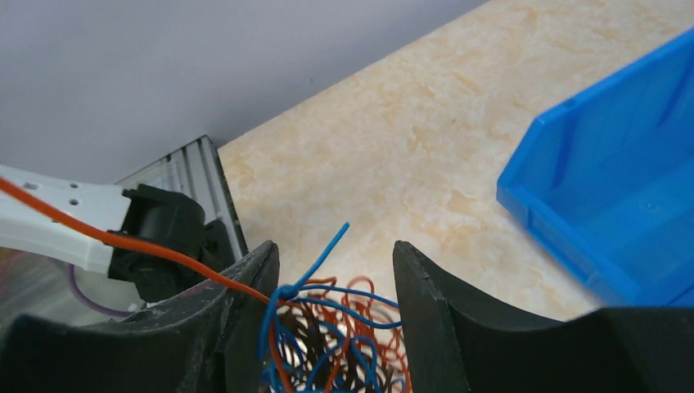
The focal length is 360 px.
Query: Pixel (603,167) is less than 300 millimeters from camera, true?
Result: No.
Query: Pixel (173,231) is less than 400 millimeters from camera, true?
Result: Yes.
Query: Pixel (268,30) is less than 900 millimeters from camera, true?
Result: Yes.
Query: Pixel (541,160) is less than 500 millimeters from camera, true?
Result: Yes.
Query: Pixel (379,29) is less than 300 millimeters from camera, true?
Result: No.
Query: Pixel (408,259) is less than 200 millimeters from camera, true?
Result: Yes.
